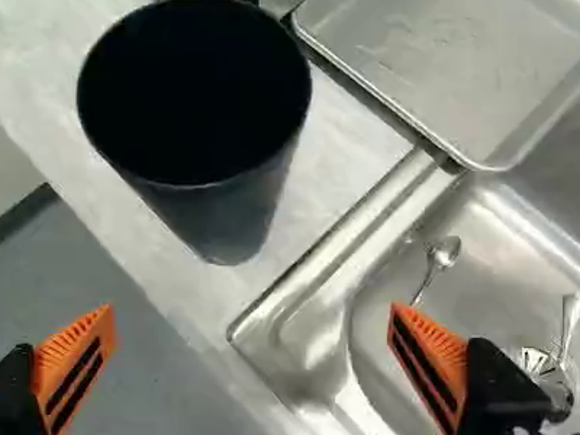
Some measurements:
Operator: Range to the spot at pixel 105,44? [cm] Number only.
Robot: 12.8
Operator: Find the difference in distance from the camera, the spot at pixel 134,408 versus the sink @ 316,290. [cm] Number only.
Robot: 66.4
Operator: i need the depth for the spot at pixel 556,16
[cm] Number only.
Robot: 39.4
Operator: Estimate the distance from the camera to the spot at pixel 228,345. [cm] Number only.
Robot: 25.0
